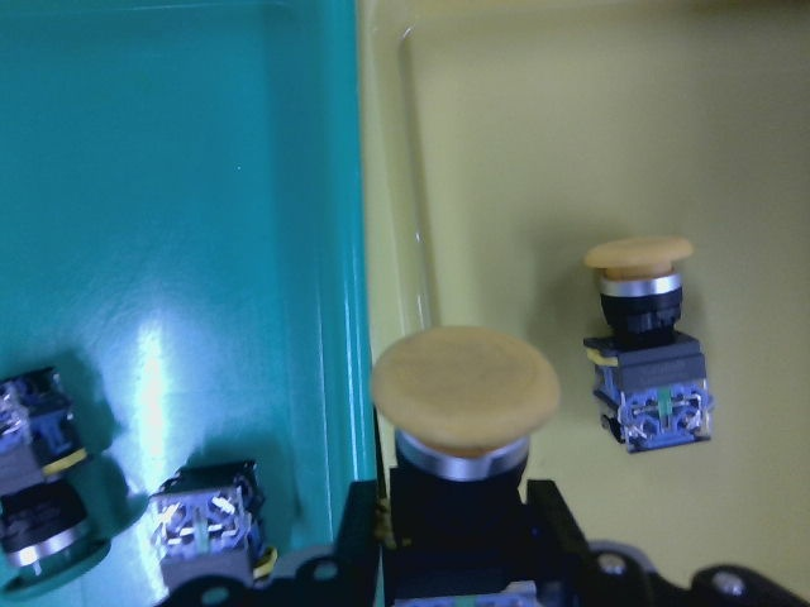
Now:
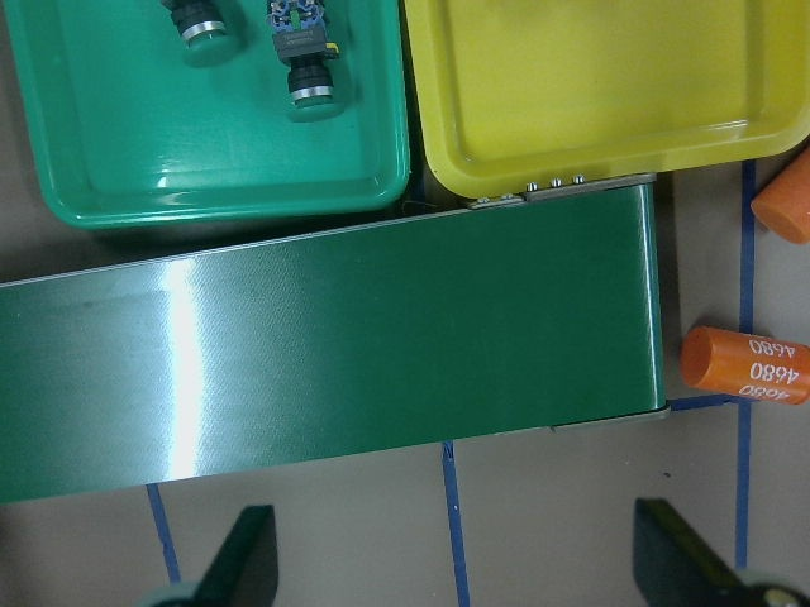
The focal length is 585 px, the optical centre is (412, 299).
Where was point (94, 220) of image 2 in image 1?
out of view
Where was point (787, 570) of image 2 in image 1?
out of view
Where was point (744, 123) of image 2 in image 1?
out of view
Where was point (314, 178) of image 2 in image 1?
out of view
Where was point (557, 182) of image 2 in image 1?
out of view
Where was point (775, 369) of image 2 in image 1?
out of view
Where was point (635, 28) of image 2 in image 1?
[745, 497]
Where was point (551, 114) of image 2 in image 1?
out of view
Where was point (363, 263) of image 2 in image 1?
out of view
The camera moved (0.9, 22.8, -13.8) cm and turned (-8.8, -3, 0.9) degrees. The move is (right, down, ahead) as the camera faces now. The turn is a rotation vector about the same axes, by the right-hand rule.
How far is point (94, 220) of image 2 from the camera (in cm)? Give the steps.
Match in image 1: out of view, so can't triangulate
Depth by eye ≈ 40.2 cm
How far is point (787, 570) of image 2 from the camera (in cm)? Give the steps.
Match in image 1: out of view, so can't triangulate
Depth by eye ≈ 50.0 cm
